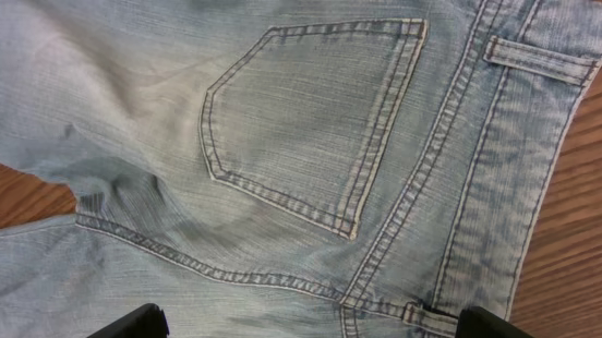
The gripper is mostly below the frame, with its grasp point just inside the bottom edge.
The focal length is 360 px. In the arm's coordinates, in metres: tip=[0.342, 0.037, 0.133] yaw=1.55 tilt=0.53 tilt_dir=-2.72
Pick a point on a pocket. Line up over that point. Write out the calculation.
Pocket: at (300, 107)
Where the gripper would land: (365, 257)
Gap right in the picture ≈ -0.045 m
Gap up in the picture ≈ 0.104 m
Picture right, in the arm's axes = (cos(yaw), sin(yaw)) = (cos(1.55), sin(1.55)) = (0.021, 1.000)
Picture up, in the arm's axes = (-sin(yaw), cos(yaw)) = (-1.000, 0.021)
Move = gap right * picture right + gap up * picture up = -0.045 * (0.021, 1.000) + 0.104 * (-1.000, 0.021) = (-0.105, -0.043) m
Target = tip + move = (0.342, 0.037) + (-0.105, -0.043) = (0.237, -0.006) m
Length of the move = sqrt((-0.105)^2 + (-0.043)^2) = 0.113 m
Lined up already (within 0.02 m)? 0.113 >= 0.02, so no
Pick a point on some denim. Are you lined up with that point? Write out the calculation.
Denim: at (298, 146)
Where the gripper would land: (365, 257)
Gap right in the picture ≈ -0.047 m
Gap up in the picture ≈ 0.076 m
Picture right, in the arm's axes = (cos(yaw), sin(yaw)) = (cos(1.55), sin(1.55)) = (0.021, 1.000)
Picture up, in the arm's axes = (-sin(yaw), cos(yaw)) = (-1.000, 0.021)
Move = gap right * picture right + gap up * picture up = -0.047 * (0.021, 1.000) + 0.076 * (-1.000, 0.021) = (-0.077, -0.045) m
Target = tip + move = (0.342, 0.037) + (-0.077, -0.045) = (0.265, -0.008) m
Length of the move = sqrt((-0.077)^2 + (-0.045)^2) = 0.089 m
Lined up (within 0.02 m)? 0.089 >= 0.02, so no
